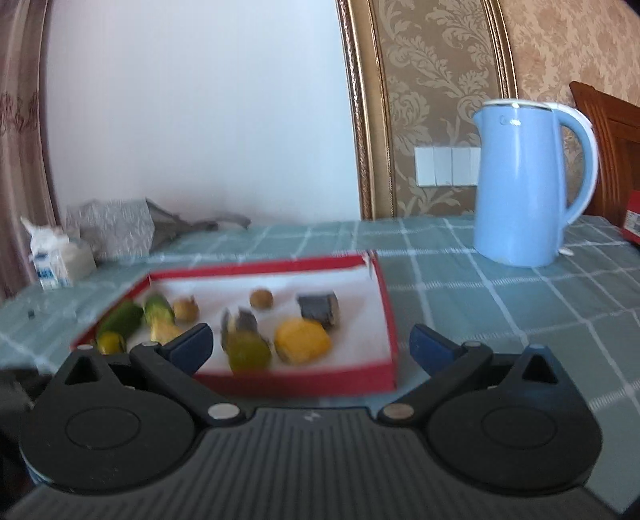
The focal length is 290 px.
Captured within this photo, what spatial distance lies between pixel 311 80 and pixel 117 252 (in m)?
0.620

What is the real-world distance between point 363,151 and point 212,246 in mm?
378

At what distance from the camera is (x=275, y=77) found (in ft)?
2.235

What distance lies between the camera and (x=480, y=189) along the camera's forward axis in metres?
0.397

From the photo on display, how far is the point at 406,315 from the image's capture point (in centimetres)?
29.3

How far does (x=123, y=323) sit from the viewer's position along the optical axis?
0.940ft

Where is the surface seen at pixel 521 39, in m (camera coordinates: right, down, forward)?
(0.561, -0.569, 0.480)

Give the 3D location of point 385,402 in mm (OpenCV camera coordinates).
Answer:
(55, 109, 195)

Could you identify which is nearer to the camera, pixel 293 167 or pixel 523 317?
pixel 523 317

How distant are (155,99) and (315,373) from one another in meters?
0.920

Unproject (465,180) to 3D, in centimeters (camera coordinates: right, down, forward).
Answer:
(35.8, -16.7, 61.2)

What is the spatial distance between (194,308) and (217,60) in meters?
0.713

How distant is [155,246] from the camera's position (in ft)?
1.849

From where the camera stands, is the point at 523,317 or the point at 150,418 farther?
the point at 523,317

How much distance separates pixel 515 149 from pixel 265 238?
463 mm

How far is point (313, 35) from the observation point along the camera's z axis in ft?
2.041

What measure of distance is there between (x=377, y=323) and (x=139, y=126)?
92.3 cm

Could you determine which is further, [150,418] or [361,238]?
[361,238]

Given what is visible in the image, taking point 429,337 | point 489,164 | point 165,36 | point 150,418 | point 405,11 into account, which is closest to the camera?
point 150,418

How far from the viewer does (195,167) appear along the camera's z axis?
80.4 centimetres

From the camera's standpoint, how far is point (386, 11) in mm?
498

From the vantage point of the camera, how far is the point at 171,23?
642 millimetres

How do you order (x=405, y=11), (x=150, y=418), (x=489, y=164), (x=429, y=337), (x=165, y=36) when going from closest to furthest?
(x=150, y=418)
(x=429, y=337)
(x=489, y=164)
(x=405, y=11)
(x=165, y=36)
